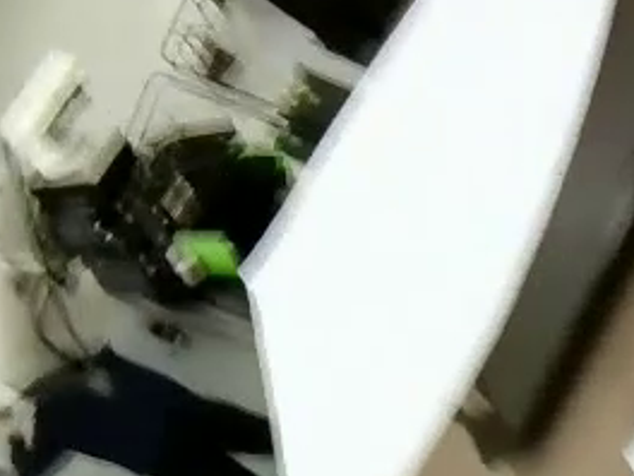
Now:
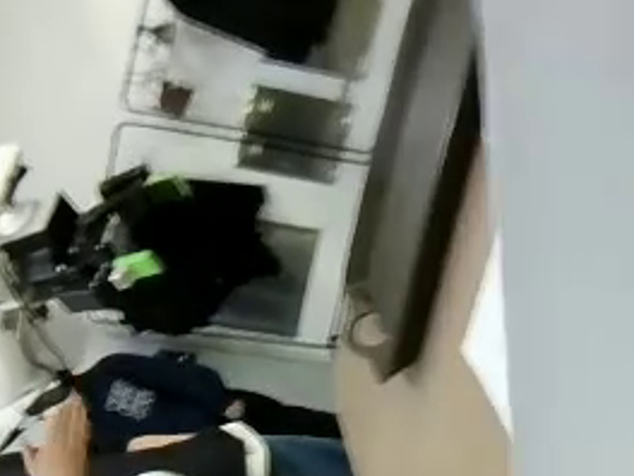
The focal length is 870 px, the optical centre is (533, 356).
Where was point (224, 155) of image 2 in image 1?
[254, 131]
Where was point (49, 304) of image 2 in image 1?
[79, 275]
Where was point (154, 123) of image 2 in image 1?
[189, 82]
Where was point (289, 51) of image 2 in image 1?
[338, 41]
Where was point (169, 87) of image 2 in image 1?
[212, 47]
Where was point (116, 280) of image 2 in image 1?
[183, 270]
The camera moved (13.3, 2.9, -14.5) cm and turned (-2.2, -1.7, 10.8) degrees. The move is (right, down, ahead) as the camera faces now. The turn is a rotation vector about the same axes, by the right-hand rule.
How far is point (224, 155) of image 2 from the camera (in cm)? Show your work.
In image 1: (254, 131)
Lens distortion: too large to triangulate
Estimated depth ≈ 433.2 cm
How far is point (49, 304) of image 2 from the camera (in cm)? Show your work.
In image 1: (79, 275)
Lens distortion: too large to triangulate
Estimated depth ≈ 75.3 cm
